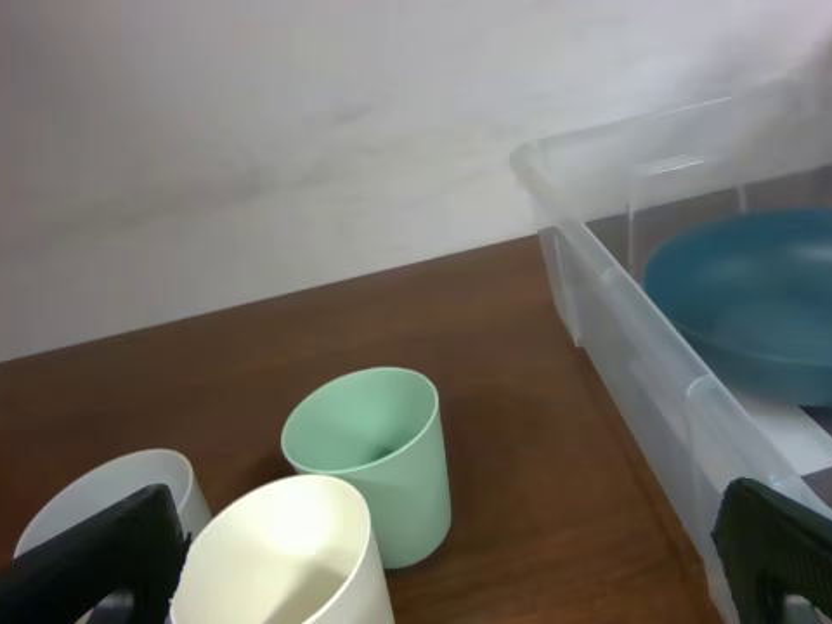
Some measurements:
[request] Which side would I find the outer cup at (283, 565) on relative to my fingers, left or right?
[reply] left
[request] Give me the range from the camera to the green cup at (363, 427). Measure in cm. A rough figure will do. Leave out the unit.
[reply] 32
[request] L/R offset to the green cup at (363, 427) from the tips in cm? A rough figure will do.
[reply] 5 left
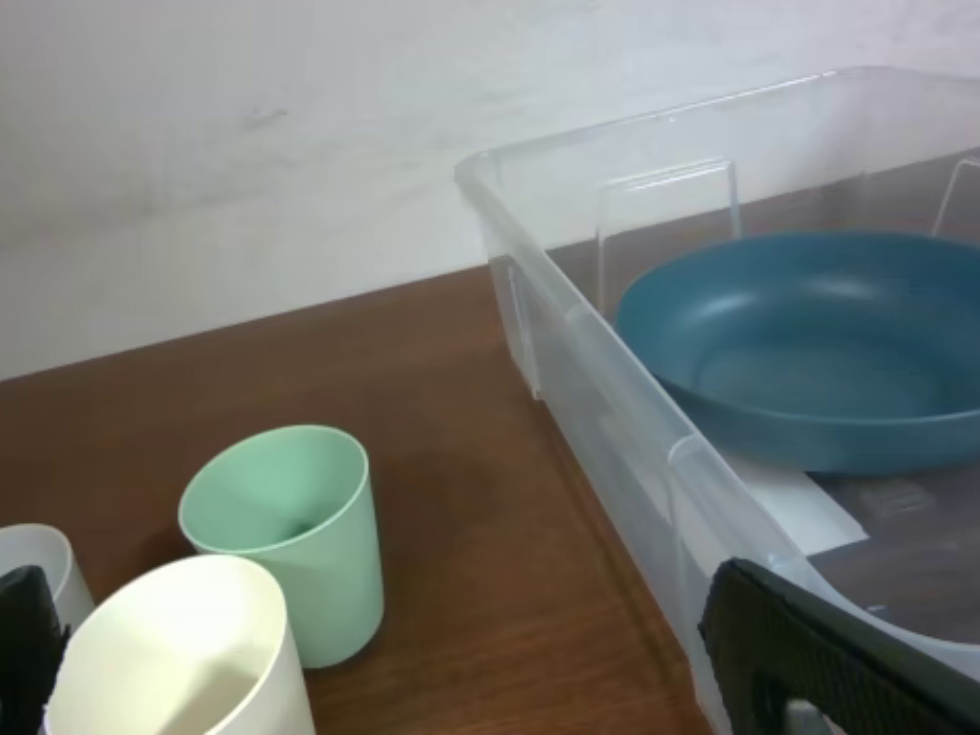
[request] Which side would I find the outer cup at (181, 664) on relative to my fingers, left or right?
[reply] left
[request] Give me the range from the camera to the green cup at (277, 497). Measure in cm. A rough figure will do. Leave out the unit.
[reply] 32
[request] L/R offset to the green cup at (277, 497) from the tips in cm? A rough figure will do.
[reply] 5 left
